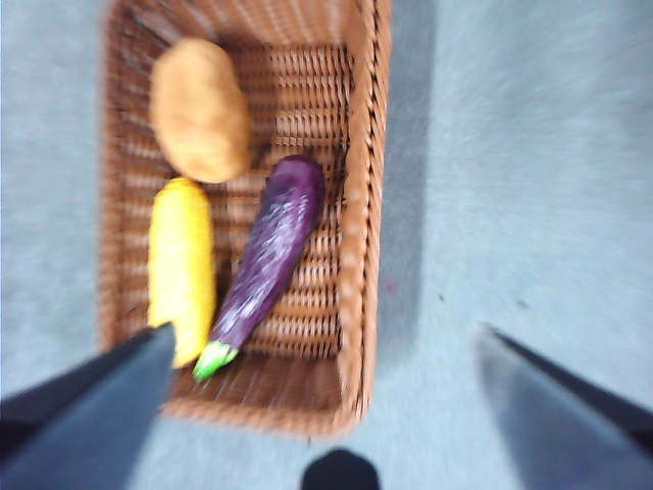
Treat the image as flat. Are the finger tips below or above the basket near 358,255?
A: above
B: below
B
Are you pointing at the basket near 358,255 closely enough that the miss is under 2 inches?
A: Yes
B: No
A
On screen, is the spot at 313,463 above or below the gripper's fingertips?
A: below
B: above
A
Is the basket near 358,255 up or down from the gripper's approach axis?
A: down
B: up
A
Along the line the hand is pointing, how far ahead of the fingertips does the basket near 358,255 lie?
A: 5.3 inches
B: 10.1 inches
A
